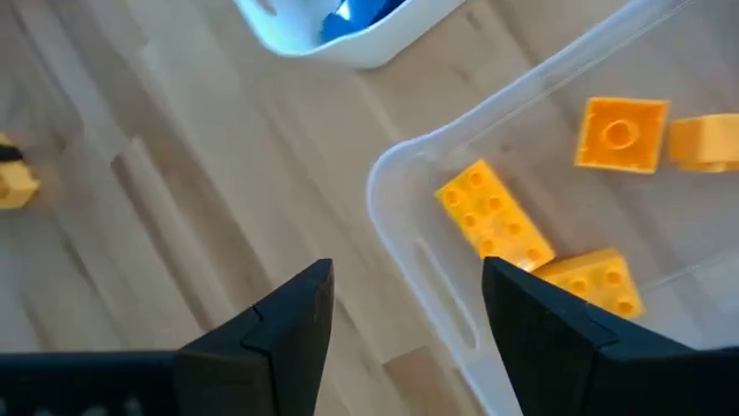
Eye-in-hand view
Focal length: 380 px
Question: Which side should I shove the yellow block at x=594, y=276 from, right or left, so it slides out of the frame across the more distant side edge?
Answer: Right.

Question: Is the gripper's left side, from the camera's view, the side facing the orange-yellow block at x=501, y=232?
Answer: No.

